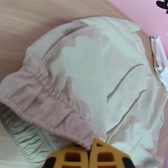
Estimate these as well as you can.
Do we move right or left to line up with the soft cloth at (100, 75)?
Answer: right
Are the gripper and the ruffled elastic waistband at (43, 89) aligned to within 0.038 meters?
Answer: No
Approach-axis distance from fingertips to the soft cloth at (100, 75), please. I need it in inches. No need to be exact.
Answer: 4
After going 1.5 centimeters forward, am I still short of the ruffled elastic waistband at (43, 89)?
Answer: Yes
